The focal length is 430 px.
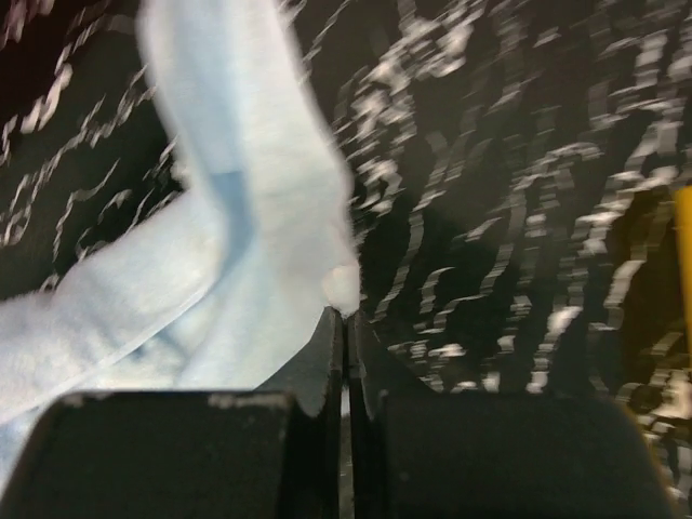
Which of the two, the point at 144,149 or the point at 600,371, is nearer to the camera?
the point at 144,149

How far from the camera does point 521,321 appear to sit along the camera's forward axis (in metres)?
0.343

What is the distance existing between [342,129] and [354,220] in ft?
0.242

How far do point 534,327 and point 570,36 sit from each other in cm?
26.2

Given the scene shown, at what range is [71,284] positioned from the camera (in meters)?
0.277

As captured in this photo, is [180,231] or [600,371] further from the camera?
[600,371]

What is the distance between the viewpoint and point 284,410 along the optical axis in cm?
3.8

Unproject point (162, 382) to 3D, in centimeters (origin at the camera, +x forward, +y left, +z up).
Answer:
(28.5, 12.7, -8.0)

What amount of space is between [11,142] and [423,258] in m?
0.314

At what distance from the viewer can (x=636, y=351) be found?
14.01 inches

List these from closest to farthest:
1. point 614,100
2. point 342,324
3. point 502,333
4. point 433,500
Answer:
point 433,500 < point 342,324 < point 502,333 < point 614,100

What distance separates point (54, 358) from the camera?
263 millimetres

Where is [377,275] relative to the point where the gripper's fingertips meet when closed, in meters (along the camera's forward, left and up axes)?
(0.180, -0.023, 0.011)

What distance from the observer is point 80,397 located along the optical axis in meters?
0.035

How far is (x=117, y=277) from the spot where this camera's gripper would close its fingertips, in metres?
0.205

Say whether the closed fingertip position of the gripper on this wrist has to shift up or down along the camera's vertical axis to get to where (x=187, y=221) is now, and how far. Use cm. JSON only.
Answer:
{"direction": "up", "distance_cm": 4.9}

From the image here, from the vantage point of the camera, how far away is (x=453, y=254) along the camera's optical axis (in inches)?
13.39

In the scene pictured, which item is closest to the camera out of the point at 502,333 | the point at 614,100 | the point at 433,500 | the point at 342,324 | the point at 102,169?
the point at 433,500

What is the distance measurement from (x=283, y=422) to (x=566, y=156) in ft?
1.289

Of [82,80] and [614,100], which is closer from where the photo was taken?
[82,80]

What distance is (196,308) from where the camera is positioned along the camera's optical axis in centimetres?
28.7

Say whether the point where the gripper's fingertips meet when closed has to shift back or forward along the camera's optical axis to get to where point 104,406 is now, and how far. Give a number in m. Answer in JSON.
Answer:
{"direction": "back", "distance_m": 0.116}

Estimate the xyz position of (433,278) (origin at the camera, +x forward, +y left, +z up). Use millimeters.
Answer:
(336, -65, -11)

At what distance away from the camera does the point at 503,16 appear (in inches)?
14.44

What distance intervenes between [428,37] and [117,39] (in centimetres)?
24.6

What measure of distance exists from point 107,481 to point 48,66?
1.251 feet

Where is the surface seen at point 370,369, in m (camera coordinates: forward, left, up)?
(0.091, -0.004, -0.023)
